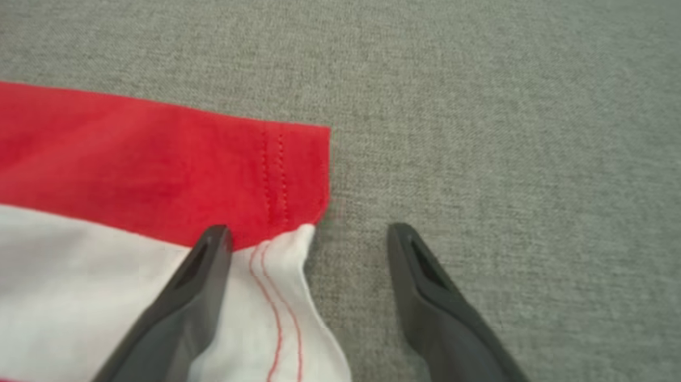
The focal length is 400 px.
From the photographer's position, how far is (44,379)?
0.064 m

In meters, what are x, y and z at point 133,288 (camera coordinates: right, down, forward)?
(-0.043, 0.021, 0.079)

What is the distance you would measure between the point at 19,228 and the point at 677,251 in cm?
15.7

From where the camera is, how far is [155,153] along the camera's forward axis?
0.096 meters

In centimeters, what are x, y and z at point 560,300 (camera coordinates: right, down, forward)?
(5.1, 2.6, 9.8)

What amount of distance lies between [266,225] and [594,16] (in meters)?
0.182

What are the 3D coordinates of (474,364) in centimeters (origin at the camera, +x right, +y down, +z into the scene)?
(2.2, 2.9, 6.9)

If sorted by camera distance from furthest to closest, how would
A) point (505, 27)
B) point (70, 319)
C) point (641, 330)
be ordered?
point (505, 27) → point (641, 330) → point (70, 319)

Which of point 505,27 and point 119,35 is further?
point 505,27

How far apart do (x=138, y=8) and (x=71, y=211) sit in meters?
0.105

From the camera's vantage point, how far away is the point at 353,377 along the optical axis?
81 mm

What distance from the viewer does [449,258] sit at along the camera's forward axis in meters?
0.100

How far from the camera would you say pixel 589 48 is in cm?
17.1

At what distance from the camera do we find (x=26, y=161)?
0.284ft

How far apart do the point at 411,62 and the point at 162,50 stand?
0.287ft

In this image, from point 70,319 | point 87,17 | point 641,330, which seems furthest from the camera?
point 87,17

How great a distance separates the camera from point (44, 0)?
14.7cm

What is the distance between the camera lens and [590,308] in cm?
9.8

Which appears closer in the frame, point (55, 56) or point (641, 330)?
point (641, 330)

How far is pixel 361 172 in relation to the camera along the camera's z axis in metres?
0.112

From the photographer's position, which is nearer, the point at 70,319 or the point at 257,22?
the point at 70,319

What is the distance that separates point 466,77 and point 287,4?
77mm
